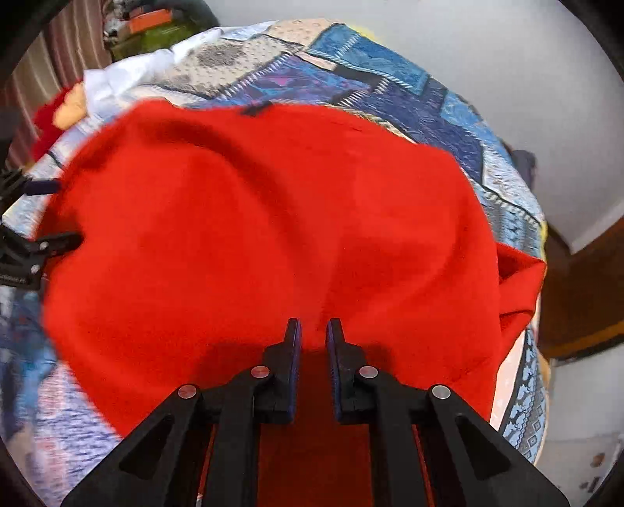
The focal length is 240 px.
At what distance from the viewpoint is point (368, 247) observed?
13.0cm

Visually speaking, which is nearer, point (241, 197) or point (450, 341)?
point (450, 341)

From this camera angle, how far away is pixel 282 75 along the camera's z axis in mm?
329

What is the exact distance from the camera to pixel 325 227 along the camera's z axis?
5.23 inches

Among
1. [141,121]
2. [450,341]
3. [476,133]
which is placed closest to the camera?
[450,341]

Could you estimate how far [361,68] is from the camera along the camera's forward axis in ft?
1.17

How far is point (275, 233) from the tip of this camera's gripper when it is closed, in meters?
0.06

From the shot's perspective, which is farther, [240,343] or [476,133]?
[476,133]

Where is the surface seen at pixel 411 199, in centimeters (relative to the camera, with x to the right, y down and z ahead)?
(6.6, -4.3, 15.1)

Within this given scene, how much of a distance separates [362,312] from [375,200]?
74 millimetres

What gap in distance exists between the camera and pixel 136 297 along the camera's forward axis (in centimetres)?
10.1

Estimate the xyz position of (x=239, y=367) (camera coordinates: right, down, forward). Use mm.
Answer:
(-35, 48, 100)

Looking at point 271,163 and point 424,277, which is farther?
point 271,163

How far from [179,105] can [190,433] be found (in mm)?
385

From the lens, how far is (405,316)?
0.11m

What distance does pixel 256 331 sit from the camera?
4.26 inches

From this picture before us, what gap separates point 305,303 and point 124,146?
18.9 centimetres

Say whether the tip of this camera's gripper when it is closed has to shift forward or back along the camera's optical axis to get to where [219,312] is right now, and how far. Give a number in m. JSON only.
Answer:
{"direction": "back", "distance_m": 0.021}

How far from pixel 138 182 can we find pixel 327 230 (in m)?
0.14

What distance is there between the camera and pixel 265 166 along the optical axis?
0.14 m

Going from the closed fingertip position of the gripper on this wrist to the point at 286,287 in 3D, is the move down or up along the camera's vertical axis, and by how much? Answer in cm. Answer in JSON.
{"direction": "up", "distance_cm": 2.4}

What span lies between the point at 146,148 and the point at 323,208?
0.482 feet

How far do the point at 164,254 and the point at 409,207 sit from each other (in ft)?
0.50

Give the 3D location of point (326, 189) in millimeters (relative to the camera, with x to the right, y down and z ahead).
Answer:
(7, -46, 144)

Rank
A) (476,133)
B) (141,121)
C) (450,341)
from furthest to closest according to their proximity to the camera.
(476,133) > (141,121) > (450,341)

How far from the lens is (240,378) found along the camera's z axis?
0.07 metres

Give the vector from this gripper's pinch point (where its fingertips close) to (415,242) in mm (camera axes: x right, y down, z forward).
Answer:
(59, -49, 5)
